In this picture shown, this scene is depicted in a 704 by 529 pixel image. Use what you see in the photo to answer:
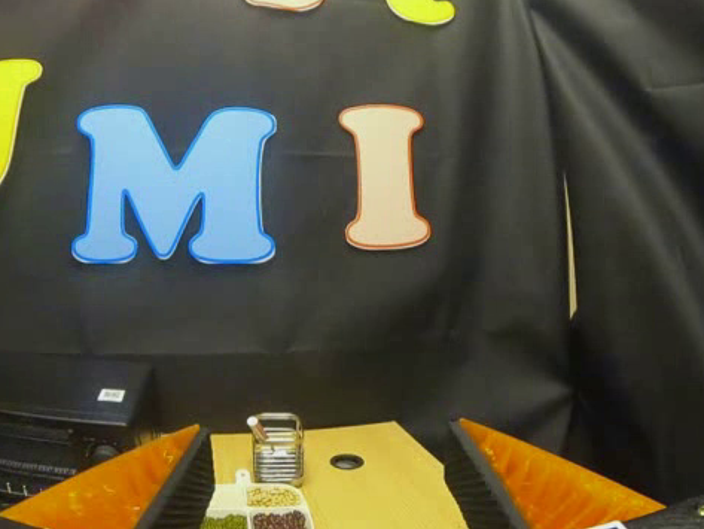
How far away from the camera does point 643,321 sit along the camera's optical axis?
795 mm

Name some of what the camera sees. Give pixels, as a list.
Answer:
- oven [23,438]

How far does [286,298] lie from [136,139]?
38.9cm

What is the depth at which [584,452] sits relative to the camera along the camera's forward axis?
880 mm

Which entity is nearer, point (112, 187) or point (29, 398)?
point (29, 398)

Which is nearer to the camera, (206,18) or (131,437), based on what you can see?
(131,437)

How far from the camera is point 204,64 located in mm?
737

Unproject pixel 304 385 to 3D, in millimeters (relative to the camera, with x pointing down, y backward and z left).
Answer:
(234, -788, 79)

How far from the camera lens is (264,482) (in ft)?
1.920

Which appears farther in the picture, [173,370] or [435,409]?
[435,409]

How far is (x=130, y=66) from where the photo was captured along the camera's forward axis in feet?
2.273

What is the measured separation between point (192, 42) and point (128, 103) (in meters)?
0.174

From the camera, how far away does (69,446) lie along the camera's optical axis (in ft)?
1.332

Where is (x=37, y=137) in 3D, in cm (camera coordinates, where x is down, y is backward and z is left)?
(-23.0, -64.1, 52.0)

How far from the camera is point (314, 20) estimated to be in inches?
31.86

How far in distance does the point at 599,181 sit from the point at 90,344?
3.295ft

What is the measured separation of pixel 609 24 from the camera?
2.648ft

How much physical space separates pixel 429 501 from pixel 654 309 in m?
0.577
